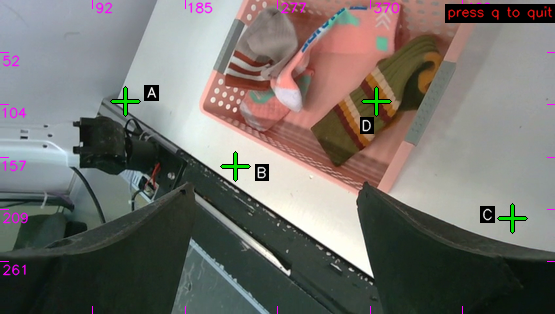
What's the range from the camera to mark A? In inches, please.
approximately 27.4 in
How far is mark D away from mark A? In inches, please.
approximately 24.4 in
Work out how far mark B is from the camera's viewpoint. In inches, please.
approximately 18.6 in
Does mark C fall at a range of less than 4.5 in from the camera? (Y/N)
N
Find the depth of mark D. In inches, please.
approximately 13.0 in
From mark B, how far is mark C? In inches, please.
approximately 14.3 in
